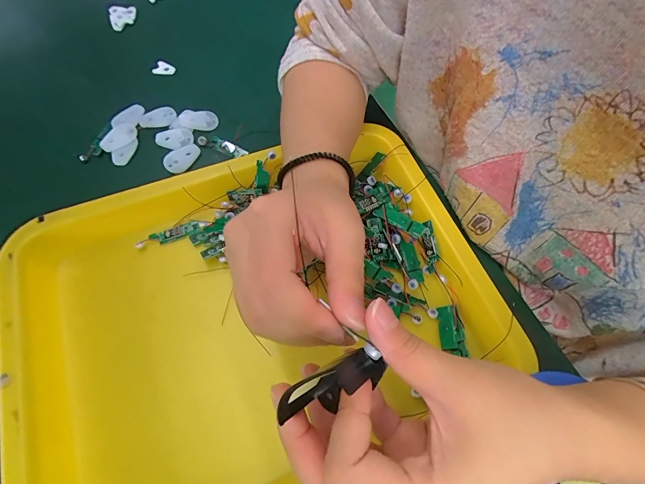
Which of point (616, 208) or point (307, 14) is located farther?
point (307, 14)

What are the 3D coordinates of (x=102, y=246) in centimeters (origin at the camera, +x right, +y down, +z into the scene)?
(-17.8, 0.4, 29.8)

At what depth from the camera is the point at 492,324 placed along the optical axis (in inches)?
9.80

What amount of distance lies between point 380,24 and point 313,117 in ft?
0.262

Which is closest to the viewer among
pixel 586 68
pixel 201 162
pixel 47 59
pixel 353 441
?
pixel 353 441

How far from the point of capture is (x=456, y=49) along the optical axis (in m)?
0.232

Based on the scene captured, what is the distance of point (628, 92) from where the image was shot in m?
0.168

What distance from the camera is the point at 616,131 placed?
18.3cm

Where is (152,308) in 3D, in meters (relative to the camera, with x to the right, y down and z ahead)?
(-0.132, 0.052, 0.284)

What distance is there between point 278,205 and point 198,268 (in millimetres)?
161

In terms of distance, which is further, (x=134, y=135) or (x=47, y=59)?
(x=47, y=59)

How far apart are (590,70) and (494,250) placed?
145 millimetres

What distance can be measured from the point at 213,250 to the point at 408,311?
0.541 feet

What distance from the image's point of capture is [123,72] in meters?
0.459

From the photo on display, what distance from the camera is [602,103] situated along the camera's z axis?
0.181m

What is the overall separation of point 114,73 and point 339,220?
429 mm

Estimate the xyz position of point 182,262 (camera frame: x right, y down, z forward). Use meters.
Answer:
(-0.116, 0.017, 0.301)

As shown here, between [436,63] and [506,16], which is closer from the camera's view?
[506,16]

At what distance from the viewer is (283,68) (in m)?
0.311

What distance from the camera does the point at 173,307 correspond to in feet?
0.932

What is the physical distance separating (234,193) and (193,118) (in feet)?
0.375

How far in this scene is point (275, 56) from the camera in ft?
1.739

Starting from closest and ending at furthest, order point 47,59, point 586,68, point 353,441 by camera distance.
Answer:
point 353,441 → point 586,68 → point 47,59
